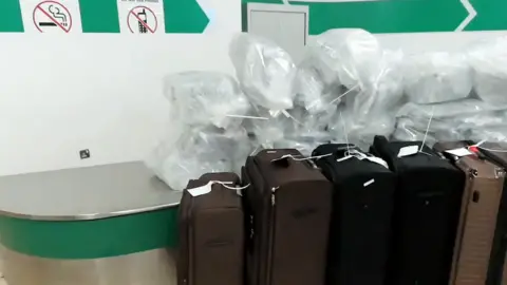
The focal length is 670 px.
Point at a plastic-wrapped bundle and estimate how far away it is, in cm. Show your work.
Location: (199, 154)
Endpoints: (149, 167), (248, 141)
Size in pixels = sqrt((248 - 149)^2 + (167 - 141)^2) = 102 px
Actual size: about 52.0 cm
Distance from the camera = focal length * actual size / size in pixels = 670 * 52.0 / 102 = 341.6 cm
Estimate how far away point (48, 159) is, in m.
3.85
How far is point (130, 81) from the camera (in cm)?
394.7
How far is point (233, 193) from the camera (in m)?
2.98
